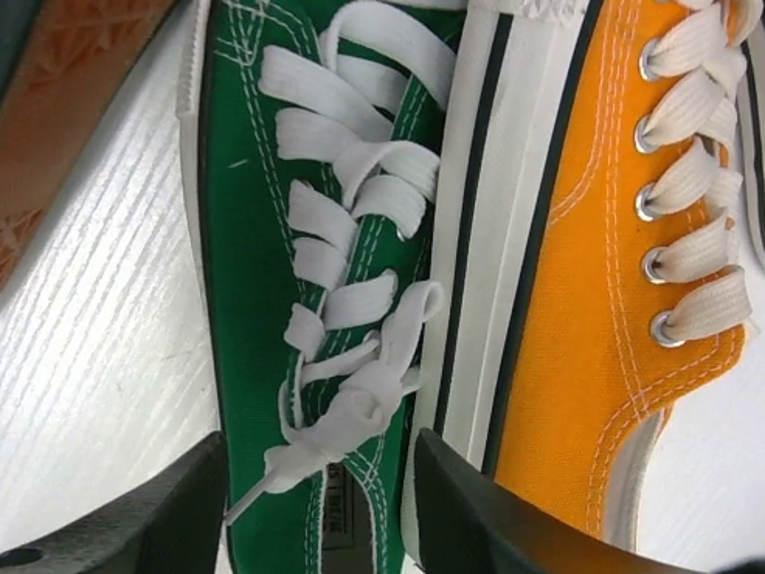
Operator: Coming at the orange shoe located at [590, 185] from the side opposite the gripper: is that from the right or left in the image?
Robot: right
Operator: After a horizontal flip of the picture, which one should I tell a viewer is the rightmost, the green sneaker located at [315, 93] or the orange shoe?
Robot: the green sneaker
